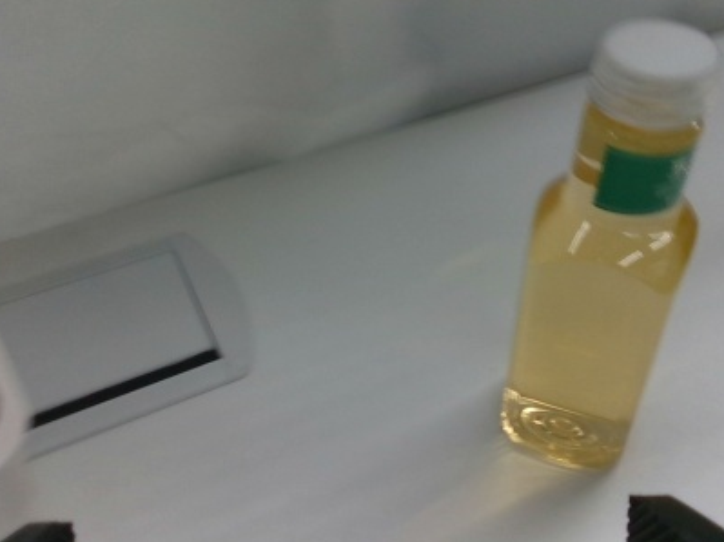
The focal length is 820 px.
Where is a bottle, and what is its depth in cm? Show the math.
Pixel: (614, 227)
Endpoints: (536, 216), (684, 266)
Size in the image = sqrt((684 - 536)^2 + (266 - 216)^2) = 156 px
True size ≈ 5.4 cm
Depth = focal length * true size / size in the image = 820 * 5.4 / 156 = 28.4 cm
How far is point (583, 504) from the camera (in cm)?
36.8
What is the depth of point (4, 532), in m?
0.267
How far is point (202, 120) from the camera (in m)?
0.495
